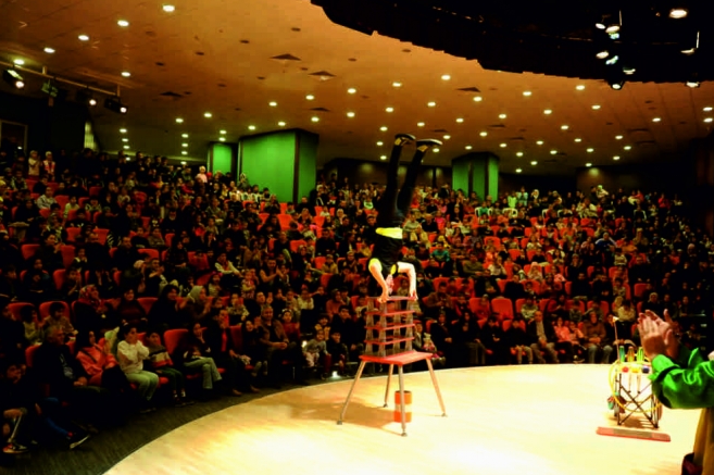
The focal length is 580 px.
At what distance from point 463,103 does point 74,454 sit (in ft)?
33.7

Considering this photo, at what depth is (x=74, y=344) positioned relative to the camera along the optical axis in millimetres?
5328

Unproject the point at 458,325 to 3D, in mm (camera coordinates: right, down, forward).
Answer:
(1446, 1261, 8249)

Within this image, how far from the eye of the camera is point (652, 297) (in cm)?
937

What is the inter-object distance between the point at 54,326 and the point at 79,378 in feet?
1.87

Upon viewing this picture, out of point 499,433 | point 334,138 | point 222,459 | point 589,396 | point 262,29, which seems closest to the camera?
point 222,459

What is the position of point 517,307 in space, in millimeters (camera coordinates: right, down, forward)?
(2617, 1133, 9399)

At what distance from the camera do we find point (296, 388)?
6248 mm

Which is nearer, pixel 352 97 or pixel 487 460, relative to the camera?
pixel 487 460

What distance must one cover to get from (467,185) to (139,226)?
38.7 feet

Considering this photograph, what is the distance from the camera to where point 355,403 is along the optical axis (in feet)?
18.2

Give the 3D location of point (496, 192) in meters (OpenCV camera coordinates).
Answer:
(4.43, -1.42, 18.42)

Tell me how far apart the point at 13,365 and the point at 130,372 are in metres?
1.17

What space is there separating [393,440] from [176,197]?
7757 millimetres

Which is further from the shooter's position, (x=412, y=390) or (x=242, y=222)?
(x=242, y=222)

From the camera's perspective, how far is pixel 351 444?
4288 millimetres

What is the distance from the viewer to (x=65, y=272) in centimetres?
669

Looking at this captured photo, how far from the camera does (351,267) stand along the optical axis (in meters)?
9.54

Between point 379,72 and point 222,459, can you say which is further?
point 379,72

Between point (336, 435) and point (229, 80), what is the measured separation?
828 centimetres

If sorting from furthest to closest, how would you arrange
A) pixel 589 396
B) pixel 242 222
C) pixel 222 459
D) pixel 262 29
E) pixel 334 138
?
pixel 334 138 → pixel 242 222 → pixel 262 29 → pixel 589 396 → pixel 222 459

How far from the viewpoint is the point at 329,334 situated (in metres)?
7.30

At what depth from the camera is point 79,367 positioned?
4876 mm
